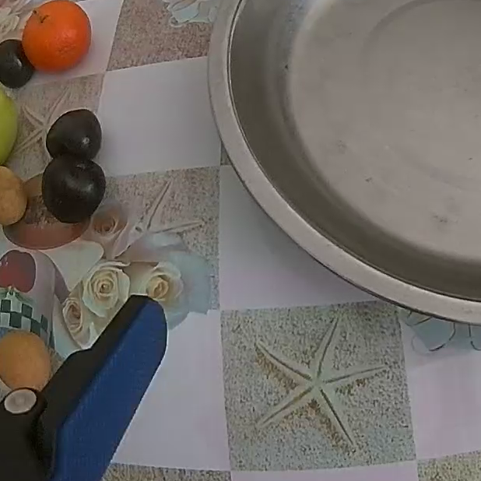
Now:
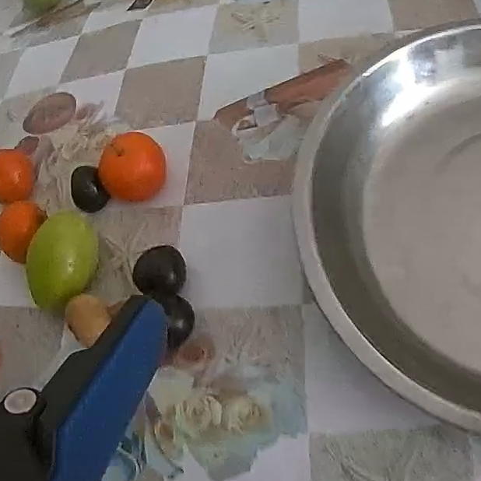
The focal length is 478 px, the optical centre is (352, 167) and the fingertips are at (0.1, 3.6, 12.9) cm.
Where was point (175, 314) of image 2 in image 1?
[84, 178]
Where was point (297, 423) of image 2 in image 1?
[209, 297]
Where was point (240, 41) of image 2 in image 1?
out of view
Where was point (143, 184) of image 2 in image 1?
[65, 52]
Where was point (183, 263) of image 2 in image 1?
[98, 128]
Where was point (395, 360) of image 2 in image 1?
[323, 229]
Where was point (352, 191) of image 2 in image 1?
[277, 51]
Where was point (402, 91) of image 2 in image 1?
out of view
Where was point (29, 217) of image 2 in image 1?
out of view
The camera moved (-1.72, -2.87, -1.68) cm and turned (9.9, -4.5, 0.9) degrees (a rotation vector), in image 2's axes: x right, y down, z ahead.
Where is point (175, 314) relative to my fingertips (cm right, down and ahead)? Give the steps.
In image 1: (84, 178)
Lens distortion: too large to triangulate
Estimated depth: about 19.5 cm
Right of the camera: about -7.9 cm
Down from the camera: about 6.5 cm
Offset = (right, down, depth) - fingertips = (-7.9, 6.5, 19.5) - (0.1, 3.6, 12.9) = (-8.0, 2.9, 6.6) cm
Would closing now pinch that exact spot? no
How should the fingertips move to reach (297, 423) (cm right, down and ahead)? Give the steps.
In image 1: (209, 297)
Lens distortion: large, but it has little effect on this depth
Without the rotation = (209, 297) rotated by (-9.9, 4.5, -0.9) degrees = (244, 389)
Disparity in x = 244 - 297 = -53 px
Pixels from centre = 244 - 352 = -108 px
Depth = (focal length * move right - pixels from centre * move ahead) / disparity = (478 * (-1.72) - (-108) * (-1.68)) / (-53) = (-822.16 - 181.44) / (-53) = -1003.6 / (-53) = 18.9 cm
Right of the camera: about -2.4 cm
Down from the camera: about 11.3 cm
Offset = (right, down, depth) - fingertips = (-2.4, 11.3, 18.9) - (0.1, 3.6, 12.9) = (-2.5, 7.7, 6.0) cm
Would closing now pinch that exact spot? no
